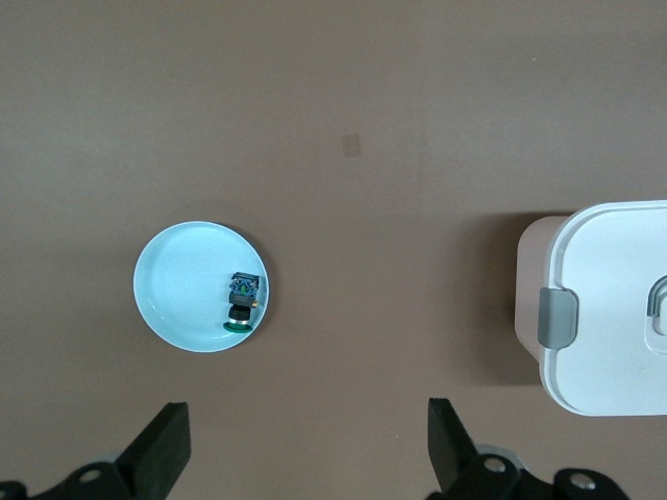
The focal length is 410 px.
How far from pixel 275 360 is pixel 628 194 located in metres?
0.549

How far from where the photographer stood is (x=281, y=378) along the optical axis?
1.946 ft

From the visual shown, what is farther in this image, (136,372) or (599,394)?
(136,372)

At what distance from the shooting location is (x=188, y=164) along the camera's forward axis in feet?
1.782

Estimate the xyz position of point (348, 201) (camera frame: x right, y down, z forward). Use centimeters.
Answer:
(1.6, -7.2, 55.3)

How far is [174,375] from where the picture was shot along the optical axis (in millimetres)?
592

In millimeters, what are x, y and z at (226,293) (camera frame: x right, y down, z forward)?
(-155, 55, 570)

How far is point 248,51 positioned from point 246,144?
0.386 ft

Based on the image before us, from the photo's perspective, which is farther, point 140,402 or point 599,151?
point 140,402

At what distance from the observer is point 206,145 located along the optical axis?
1.770ft

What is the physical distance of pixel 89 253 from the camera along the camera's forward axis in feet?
1.844

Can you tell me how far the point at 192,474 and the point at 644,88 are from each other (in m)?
0.848

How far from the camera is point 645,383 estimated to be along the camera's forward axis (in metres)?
0.434

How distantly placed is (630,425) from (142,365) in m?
0.738

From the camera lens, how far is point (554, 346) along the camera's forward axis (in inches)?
16.73

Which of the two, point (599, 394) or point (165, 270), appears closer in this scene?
point (599, 394)

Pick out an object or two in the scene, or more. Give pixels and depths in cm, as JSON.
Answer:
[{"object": "switch", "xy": [243, 301], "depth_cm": 54.2}, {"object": "box", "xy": [611, 314], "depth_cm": 42.0}]

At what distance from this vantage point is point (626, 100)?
53.3 centimetres
